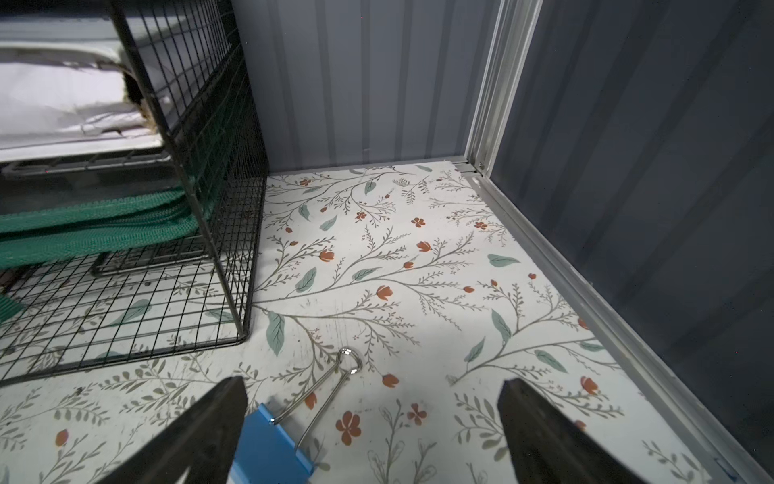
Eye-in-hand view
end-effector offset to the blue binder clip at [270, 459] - Left by 2 inches, down by 3 inches, forward by 1 inch
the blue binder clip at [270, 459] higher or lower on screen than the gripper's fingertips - Lower
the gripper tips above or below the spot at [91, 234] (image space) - Below
